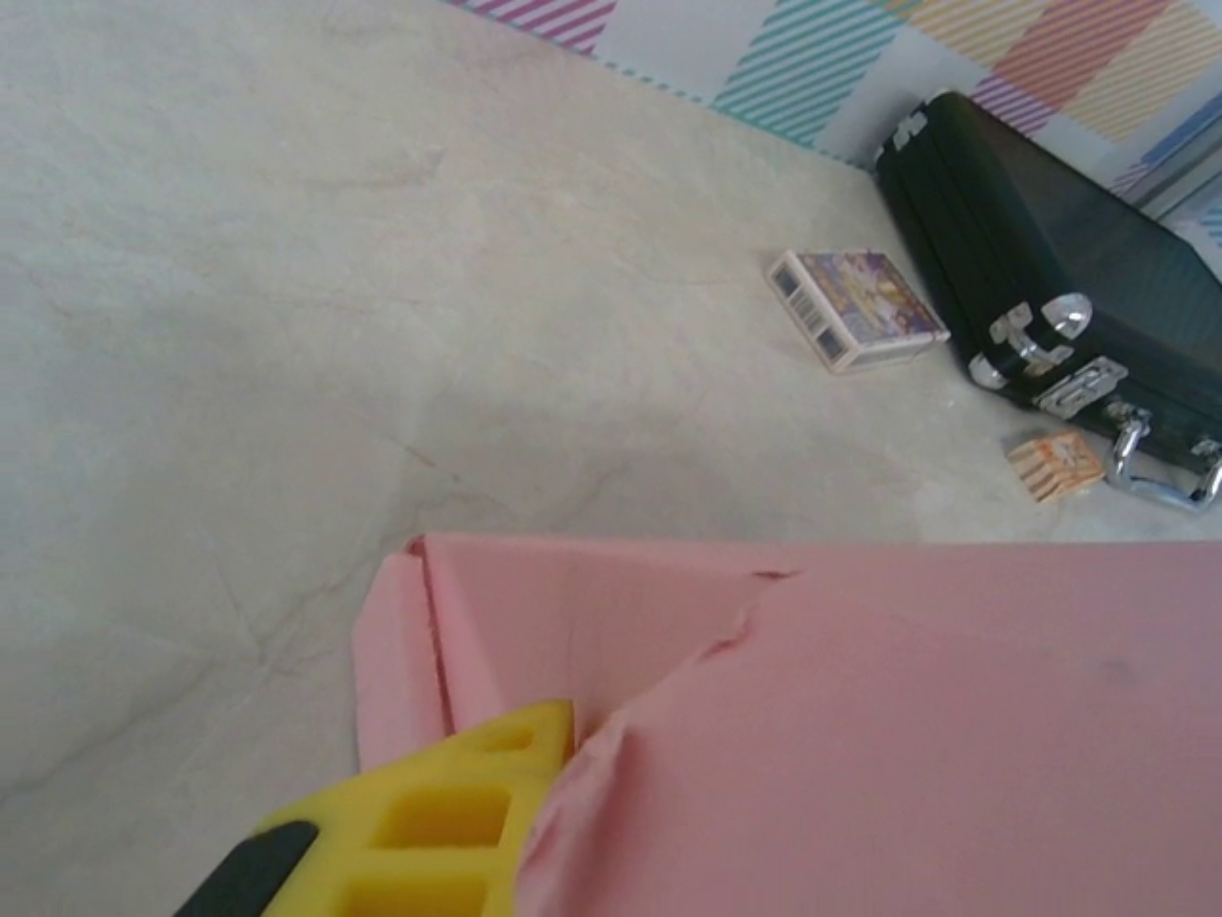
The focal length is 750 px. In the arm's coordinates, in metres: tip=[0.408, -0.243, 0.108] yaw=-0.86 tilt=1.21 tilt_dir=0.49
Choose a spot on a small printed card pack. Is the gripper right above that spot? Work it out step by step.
Small printed card pack: at (850, 300)
Going straight down, the gripper lands at: (390, 873)
Error right in the image ≈ 0.162 m
Error up in the image ≈ 0.245 m
Image right, in the arm's axes = (cos(yaw), sin(yaw)) = (cos(-0.86), sin(-0.86)) = (0.652, -0.758)
Image up, in the arm's axes = (-sin(yaw), cos(yaw)) = (0.758, 0.652)
Move = error right × image right + error up × image up = 0.162 × (0.652, -0.758) + 0.245 × (0.758, 0.652) = (0.291, 0.037) m
New position = tip + move = (0.408, -0.243) + (0.291, 0.037) = (0.699, -0.206) m
Distance to move = √(0.291² + 0.037²) = 0.293 m
Lined up (within 0.02 m)? 0.293 ≥ 0.02, so no
